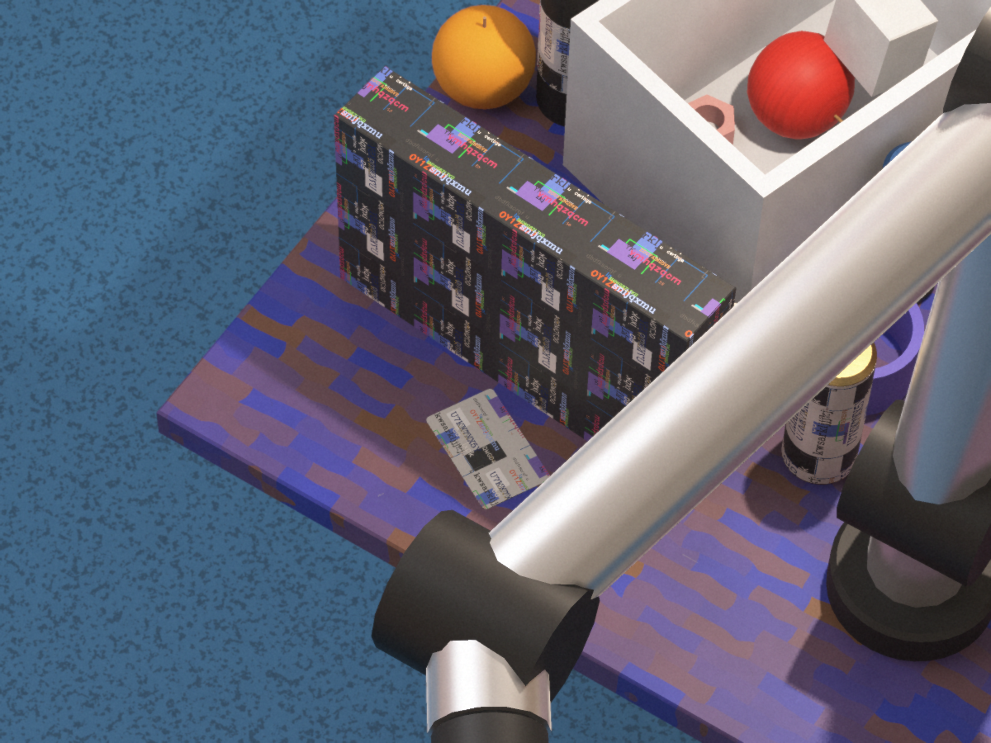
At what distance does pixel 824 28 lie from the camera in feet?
8.416

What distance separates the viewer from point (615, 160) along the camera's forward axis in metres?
2.419

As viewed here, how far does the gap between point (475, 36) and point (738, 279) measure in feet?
0.916

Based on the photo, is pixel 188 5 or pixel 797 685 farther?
pixel 188 5

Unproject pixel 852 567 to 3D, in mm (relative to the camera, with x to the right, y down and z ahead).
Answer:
(241, 132, 2268)

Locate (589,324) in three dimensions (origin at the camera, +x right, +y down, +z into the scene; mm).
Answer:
(63, -31, 2244)

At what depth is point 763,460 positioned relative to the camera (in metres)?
2.355

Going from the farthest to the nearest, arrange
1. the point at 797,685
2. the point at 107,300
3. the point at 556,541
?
the point at 107,300, the point at 797,685, the point at 556,541

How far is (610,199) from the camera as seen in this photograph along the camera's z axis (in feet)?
8.074

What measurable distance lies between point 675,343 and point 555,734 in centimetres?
111.0

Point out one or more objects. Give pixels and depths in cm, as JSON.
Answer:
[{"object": "card", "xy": [488, 448], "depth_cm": 235.5}, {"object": "block", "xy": [880, 40], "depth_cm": 239.6}]

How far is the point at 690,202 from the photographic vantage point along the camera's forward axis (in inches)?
92.92

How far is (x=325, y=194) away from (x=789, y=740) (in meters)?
1.464

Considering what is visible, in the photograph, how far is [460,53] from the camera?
2469mm

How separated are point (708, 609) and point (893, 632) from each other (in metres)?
0.129

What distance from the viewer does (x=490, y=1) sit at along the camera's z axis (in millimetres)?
3730

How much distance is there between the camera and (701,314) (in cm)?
218.7

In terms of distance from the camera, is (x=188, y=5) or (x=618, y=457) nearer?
(x=618, y=457)
